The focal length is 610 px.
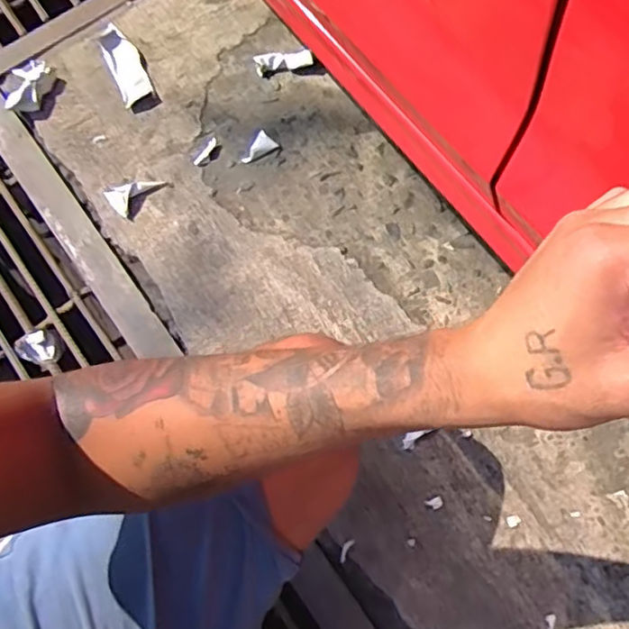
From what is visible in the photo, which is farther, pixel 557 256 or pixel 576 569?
pixel 576 569

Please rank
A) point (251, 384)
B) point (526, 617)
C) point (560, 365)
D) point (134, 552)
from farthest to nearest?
point (526, 617) > point (134, 552) > point (251, 384) > point (560, 365)

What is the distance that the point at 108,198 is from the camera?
0.777m

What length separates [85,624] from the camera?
0.396 meters

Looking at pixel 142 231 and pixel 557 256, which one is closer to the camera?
pixel 557 256

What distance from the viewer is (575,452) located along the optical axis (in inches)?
26.58

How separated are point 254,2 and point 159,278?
41.8 cm

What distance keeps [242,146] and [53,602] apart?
1.851 ft

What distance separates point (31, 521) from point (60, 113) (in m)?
0.639

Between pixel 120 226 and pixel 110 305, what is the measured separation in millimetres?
100

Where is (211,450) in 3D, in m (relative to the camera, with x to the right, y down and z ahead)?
(-0.052, 0.068, 0.307)

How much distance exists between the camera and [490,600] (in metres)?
0.629

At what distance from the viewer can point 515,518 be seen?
2.118 feet

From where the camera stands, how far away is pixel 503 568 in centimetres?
63.4

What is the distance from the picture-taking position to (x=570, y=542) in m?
0.637

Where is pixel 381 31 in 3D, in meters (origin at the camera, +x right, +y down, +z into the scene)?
(0.107, -0.452, 0.982)

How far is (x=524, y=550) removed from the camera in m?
0.638

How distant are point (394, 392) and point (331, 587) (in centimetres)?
47.4

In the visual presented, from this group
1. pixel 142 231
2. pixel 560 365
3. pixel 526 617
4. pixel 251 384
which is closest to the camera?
pixel 560 365

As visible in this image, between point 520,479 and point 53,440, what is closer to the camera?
point 53,440

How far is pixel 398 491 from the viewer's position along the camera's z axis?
67.0 cm

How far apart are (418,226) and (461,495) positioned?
31.6 cm

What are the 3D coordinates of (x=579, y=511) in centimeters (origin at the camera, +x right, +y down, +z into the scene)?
(28.0, 20.7, 64.7)
